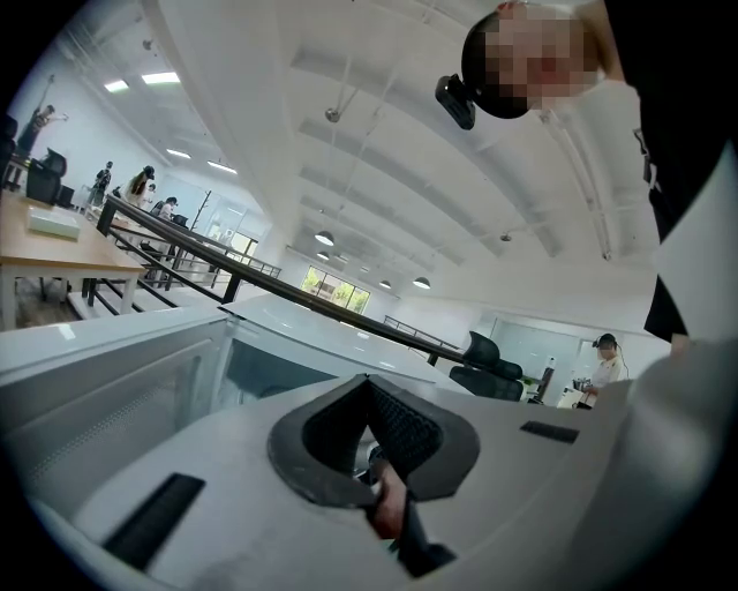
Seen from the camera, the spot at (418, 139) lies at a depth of 2.12 metres.
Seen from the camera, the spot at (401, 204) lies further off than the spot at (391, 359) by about 3.50 metres.
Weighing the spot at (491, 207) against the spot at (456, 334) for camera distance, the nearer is the spot at (491, 207).
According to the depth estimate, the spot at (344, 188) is 3.96 metres from the camera.
